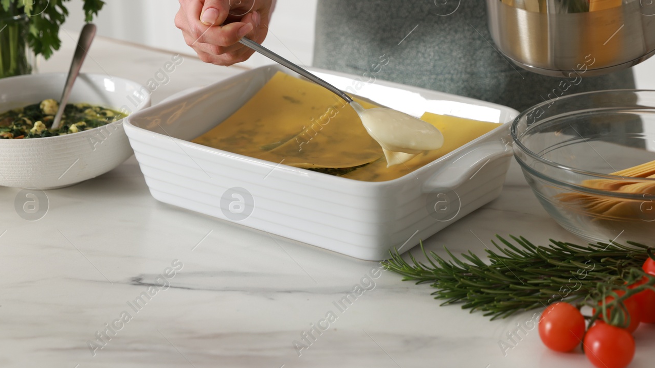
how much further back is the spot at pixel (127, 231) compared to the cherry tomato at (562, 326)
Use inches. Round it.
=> 6 in
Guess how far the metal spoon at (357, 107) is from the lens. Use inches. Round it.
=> 36 in
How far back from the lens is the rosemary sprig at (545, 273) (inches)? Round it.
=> 31 in
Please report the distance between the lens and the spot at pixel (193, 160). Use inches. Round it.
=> 34 in
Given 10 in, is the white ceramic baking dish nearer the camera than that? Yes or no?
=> no
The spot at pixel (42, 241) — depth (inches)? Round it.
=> 35 in
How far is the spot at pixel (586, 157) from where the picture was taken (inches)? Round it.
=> 36 in
